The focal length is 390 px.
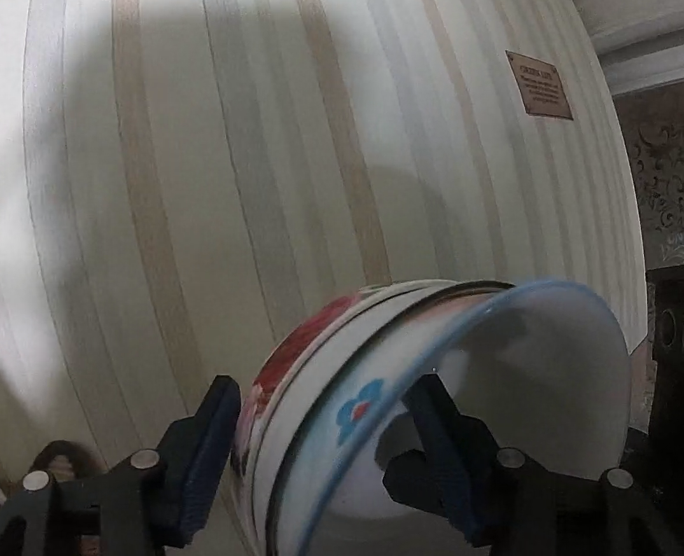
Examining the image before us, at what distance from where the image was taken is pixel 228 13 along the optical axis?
0.132 meters

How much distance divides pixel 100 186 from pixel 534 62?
290mm

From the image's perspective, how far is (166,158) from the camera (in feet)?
0.409

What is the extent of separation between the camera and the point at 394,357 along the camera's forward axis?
0.076m

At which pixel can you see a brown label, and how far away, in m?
(539, 87), 0.236 m

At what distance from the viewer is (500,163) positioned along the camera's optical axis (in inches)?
8.19

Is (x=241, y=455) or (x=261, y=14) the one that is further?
(x=261, y=14)

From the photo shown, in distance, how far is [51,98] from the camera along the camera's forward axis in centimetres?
10.2

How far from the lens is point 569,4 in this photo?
286 millimetres

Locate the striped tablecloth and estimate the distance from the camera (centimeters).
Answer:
(195, 135), 12.9 centimeters

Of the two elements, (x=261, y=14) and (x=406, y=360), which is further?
(x=261, y=14)

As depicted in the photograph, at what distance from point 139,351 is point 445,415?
0.101 meters

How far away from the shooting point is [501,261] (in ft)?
0.678

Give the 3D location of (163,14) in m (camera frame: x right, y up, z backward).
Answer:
(-0.071, 0.107, -0.119)

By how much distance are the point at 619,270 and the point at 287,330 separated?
31.6cm

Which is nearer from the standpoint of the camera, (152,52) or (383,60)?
(152,52)

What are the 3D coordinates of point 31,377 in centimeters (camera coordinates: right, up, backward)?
(-10.7, -3.5, -10.1)

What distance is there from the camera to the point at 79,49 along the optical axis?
105 millimetres

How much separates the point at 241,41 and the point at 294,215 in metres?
0.078
